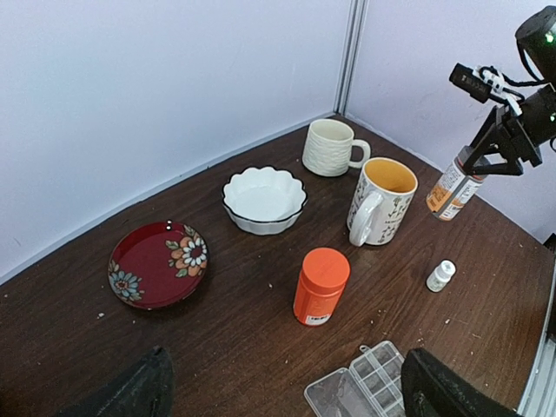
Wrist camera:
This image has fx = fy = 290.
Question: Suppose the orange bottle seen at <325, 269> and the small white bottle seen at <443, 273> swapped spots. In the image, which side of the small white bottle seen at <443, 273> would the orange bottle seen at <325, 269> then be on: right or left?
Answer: right

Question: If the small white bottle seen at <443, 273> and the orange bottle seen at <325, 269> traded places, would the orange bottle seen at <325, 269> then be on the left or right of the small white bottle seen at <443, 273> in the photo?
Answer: right

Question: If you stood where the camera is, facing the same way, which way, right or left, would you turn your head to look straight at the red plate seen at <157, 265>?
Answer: left

